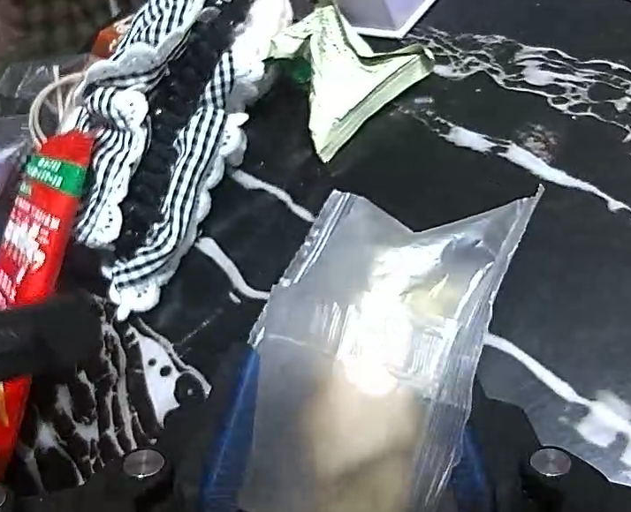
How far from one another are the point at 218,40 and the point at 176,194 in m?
0.06

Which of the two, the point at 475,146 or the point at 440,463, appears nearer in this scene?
the point at 440,463

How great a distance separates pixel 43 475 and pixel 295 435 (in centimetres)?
10.1

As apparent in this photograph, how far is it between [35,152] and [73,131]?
0.095ft

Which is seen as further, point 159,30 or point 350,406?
point 159,30

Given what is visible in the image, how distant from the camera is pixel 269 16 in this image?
20.1 cm

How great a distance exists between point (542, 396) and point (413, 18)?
167 millimetres

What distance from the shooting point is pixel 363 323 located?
0.424 feet

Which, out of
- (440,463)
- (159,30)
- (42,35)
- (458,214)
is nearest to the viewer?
(440,463)

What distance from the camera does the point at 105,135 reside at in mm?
166

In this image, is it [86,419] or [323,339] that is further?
[86,419]

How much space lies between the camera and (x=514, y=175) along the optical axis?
154mm

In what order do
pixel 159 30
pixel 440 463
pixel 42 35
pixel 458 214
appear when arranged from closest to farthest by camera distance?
1. pixel 440 463
2. pixel 458 214
3. pixel 159 30
4. pixel 42 35

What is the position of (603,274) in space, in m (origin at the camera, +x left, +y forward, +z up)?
(-0.074, 0.126, -0.006)

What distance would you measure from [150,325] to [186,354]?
0.069 ft

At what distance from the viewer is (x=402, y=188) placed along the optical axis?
168 mm

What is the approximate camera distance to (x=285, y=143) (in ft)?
0.67

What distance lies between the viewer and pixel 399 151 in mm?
178

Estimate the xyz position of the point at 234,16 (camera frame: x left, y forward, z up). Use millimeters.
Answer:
(32, 192, 91)

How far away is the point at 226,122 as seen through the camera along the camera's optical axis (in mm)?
187

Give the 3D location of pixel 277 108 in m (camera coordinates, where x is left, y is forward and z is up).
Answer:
(0.016, 0.218, 0.061)

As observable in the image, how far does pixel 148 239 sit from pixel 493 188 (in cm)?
11.2

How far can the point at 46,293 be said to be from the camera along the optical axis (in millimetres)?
163
